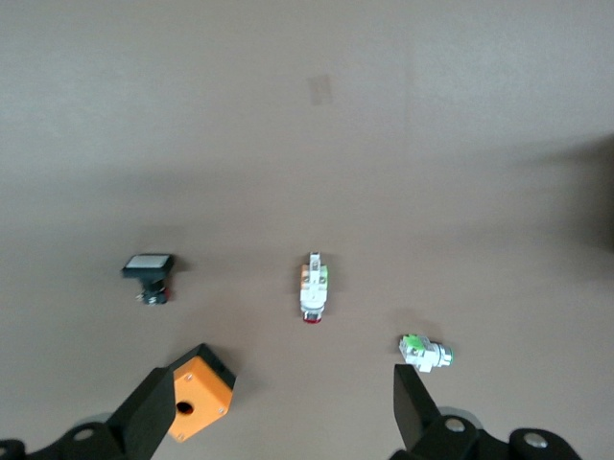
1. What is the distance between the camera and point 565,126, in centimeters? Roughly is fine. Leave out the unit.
42
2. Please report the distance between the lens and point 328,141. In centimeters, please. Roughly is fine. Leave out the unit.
42
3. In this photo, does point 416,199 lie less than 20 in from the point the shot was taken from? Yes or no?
yes
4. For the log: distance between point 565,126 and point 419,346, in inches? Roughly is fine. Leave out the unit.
12
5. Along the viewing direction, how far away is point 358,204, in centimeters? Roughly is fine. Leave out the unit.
44
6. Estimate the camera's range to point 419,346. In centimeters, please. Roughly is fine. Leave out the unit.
46
